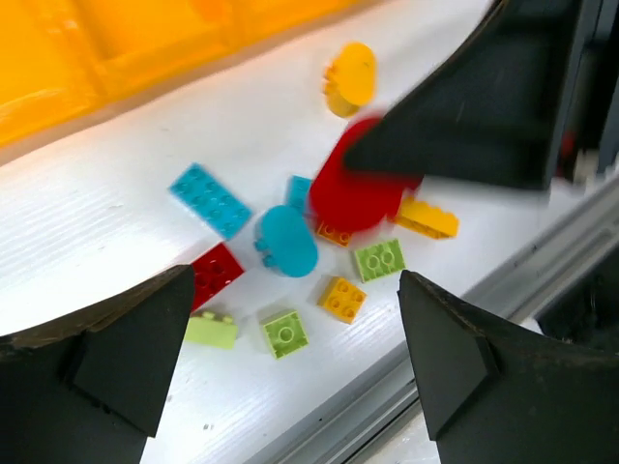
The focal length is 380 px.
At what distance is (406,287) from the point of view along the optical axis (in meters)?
0.137

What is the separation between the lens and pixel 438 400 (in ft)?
0.337

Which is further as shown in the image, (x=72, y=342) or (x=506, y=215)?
(x=506, y=215)

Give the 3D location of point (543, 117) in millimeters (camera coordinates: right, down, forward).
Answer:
(83, -42, 133)

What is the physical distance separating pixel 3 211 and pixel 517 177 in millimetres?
335

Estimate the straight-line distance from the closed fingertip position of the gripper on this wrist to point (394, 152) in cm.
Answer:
6.4

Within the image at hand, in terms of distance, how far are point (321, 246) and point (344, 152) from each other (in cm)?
20.0

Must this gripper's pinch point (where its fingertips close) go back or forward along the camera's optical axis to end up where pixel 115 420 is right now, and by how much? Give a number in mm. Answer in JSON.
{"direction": "back", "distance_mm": 57}

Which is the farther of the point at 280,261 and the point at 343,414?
the point at 343,414

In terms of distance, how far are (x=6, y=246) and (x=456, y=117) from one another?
314 millimetres

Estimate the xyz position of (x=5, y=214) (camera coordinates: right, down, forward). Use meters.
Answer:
(-0.226, -0.016, 0.279)

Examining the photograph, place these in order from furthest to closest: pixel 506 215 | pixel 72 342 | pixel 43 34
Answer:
pixel 506 215 > pixel 43 34 > pixel 72 342

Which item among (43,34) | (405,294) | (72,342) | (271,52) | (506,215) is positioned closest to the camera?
(72,342)

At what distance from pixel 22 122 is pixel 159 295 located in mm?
229

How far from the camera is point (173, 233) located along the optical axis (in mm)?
316

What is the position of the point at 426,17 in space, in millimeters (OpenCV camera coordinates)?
(131, -245, 423)

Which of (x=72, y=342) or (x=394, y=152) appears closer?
(x=72, y=342)

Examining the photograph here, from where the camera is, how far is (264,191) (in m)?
0.344

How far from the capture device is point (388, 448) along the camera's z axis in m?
0.355

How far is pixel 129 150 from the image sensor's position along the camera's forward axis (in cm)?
31.1

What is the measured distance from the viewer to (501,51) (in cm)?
12.9

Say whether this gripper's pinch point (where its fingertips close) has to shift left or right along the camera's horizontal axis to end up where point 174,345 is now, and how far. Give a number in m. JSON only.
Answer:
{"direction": "left", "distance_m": 0.041}

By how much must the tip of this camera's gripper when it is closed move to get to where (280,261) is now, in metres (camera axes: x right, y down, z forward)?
(-0.017, 0.004, 0.162)

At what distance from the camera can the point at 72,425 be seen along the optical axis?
75mm

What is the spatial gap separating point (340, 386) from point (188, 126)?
0.271 m

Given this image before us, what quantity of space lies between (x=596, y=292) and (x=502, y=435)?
0.481 metres

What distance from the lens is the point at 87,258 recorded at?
0.293 metres
